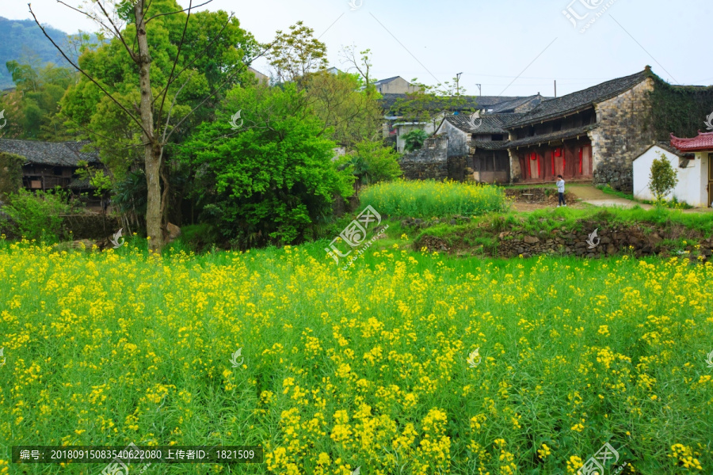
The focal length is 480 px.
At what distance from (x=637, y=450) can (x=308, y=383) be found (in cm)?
248

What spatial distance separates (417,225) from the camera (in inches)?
530

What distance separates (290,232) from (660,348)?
37.8 ft

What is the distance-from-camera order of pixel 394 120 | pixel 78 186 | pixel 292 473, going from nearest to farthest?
1. pixel 292 473
2. pixel 78 186
3. pixel 394 120

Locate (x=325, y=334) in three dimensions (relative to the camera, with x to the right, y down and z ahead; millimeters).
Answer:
(-307, 951, 4711)

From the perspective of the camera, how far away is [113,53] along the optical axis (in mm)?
18875

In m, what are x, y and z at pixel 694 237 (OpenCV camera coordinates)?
(6.94, -0.01, 9.88)

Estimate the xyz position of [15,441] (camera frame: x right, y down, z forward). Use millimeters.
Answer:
(-2200, 1316, 3102)

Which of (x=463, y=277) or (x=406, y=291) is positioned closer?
(x=406, y=291)

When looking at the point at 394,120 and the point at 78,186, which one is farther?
the point at 394,120

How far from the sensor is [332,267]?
28.8 feet

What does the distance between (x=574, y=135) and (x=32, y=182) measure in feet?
102

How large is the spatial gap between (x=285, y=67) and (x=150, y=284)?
19757 mm

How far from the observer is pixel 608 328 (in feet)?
15.0

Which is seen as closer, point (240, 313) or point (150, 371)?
point (150, 371)

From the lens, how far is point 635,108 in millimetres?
22359

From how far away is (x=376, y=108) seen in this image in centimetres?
3238

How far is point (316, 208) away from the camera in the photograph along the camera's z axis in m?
15.3

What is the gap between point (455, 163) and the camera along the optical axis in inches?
1163

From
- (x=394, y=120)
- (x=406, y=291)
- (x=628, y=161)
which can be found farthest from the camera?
(x=394, y=120)

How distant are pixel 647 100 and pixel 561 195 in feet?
28.9

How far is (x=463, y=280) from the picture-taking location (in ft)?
25.0

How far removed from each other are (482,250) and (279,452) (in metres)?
9.24
